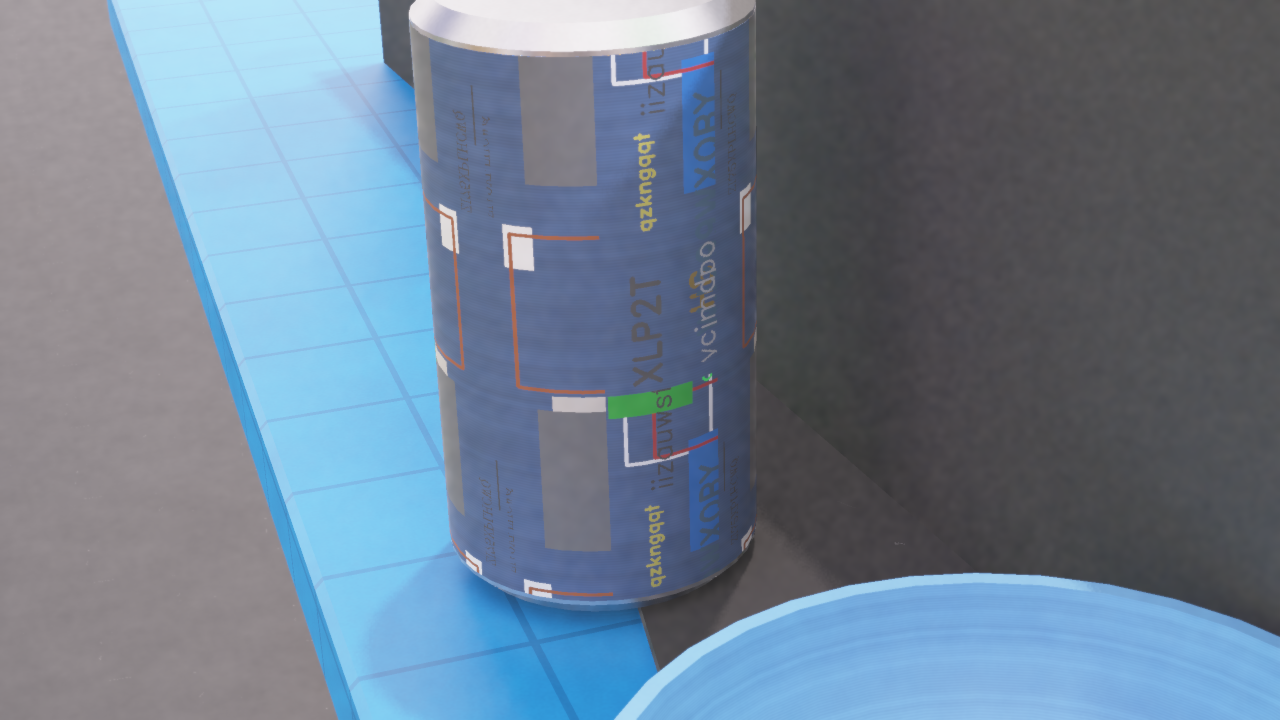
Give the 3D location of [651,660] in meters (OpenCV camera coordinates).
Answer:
(0.002, 0.059, 0.375)

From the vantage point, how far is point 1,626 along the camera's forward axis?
2.052 metres

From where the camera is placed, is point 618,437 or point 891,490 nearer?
point 618,437

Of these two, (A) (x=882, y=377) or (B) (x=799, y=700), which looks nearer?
(B) (x=799, y=700)

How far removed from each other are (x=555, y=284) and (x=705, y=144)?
0.124 feet

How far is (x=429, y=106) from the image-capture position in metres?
0.354

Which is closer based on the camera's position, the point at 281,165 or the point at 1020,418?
the point at 1020,418

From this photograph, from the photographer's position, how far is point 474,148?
13.67 inches

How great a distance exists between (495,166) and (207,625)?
178.1 cm

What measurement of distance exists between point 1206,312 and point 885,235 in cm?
10.5

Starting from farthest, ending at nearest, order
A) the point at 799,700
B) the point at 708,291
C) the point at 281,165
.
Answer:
the point at 281,165 → the point at 708,291 → the point at 799,700

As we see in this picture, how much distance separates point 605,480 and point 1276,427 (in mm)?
128

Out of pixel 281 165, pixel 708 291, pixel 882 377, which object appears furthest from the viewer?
pixel 281 165

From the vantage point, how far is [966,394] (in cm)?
38.6

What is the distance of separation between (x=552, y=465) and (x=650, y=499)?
21 millimetres

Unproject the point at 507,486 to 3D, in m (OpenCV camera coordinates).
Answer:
(-0.026, 0.025, 0.375)

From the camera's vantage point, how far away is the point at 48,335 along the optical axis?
9.037 ft

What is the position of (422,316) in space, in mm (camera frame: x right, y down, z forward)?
(-61, -12, 532)

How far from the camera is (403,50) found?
73.4cm

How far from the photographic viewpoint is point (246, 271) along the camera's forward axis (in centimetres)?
56.6

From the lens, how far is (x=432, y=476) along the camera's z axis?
446 mm

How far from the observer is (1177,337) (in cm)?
31.8

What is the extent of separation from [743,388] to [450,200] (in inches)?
2.79
